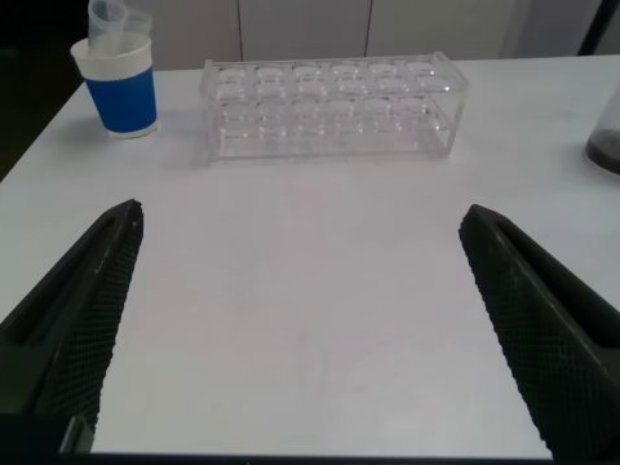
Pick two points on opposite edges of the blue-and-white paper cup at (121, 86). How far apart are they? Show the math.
Physical size ~ 6.3 cm
Edge pixels: (89, 90), (152, 84)
Size in the image = sqrt((152 - 89)**2 + (90 - 84)**2) = 63 px
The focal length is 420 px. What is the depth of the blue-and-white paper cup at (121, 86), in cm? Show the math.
Depth = focal length * physical size / size in the image = 420 * 6.3 / 63 = 42.0 cm
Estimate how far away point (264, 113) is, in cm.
38.5
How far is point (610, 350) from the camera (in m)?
0.072
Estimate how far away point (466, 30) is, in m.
1.094
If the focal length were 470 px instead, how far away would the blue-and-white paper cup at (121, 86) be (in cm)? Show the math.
Depth = focal length * physical size / size in the image = 470 * 6.3 / 63 = 47.0 cm
